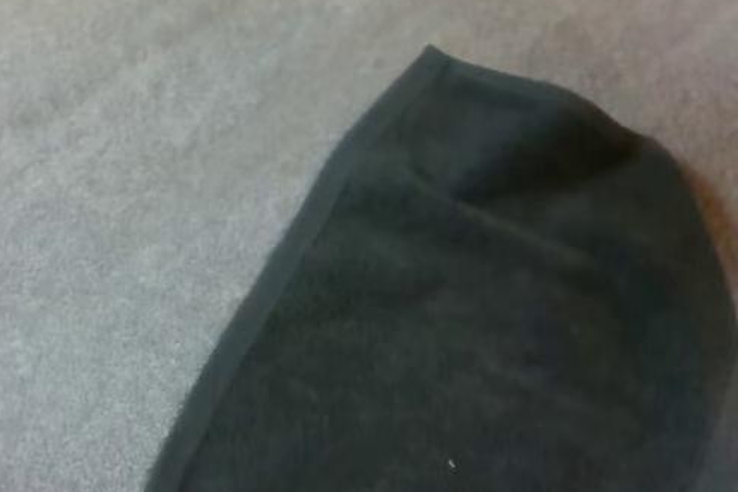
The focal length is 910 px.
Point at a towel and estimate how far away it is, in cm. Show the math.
Pixel: (483, 366)
Edge pixels: (269, 261), (698, 475)
Size in pixels = sqrt((698 - 269)^2 + (475 - 261)^2) = 479 px
True size: about 18.8 cm
Depth = focal length * true size / size in pixels = 910 * 18.8 / 479 = 35.7 cm
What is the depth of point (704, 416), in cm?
36.6
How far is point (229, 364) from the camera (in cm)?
35.7
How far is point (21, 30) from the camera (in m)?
0.382
